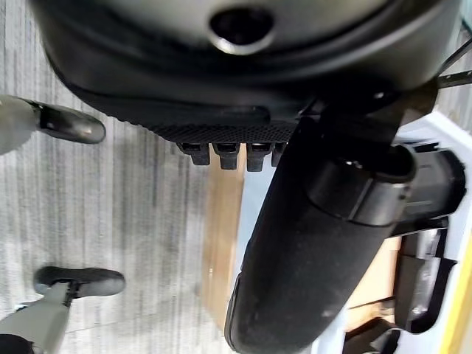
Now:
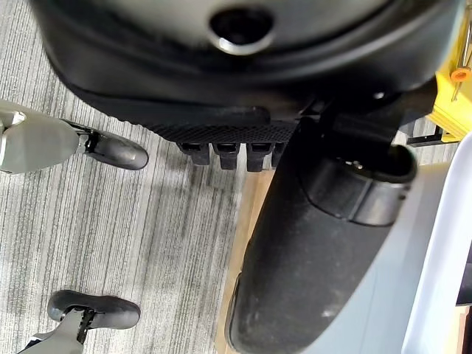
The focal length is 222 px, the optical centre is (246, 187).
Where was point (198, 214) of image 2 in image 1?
[166, 184]
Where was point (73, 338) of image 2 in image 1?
[59, 306]
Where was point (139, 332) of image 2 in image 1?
[126, 296]
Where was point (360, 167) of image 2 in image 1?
on the gripper
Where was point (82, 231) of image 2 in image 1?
[52, 210]
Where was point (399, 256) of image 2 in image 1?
hidden
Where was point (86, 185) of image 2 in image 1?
[45, 163]
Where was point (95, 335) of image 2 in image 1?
[84, 303]
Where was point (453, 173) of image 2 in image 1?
hidden
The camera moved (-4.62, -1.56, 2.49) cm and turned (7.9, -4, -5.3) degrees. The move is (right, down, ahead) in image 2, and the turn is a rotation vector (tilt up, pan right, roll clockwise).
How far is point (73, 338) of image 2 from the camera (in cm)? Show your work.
In image 1: (59, 306)
Lens distortion: small
Without the rotation = (59, 306) rotated by (-7.9, 4, 5.3) degrees = (59, 322)
Parallax in y = 322 - 338 = -16 px
Pixels from centre = 322 - 187 = 135 px
Depth = (focal length * move down - pixels from centre * move ahead) / parallax = (222 * (-1.56) - 135 * 2.49) / (-16) = (-346.32 - 336.15) / (-16) = -682.47 / (-16) = 42.7 cm
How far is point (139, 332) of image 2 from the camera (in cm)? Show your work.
In image 1: (126, 296)
Lens distortion: small
Without the rotation = (126, 296) rotated by (-7.9, 4, 5.3) degrees = (126, 320)
Parallax in x = 126 - 139 = -13 px
Pixels from centre = 126 - 246 = -120 px
Depth = (focal length * move right - pixels from centre * move ahead) / parallax = (222 * (-4.62) - (-120) * 2.49) / (-13) = (-1025.64 - (-298.8)) / (-13) = -726.84 / (-13) = 55.9 cm
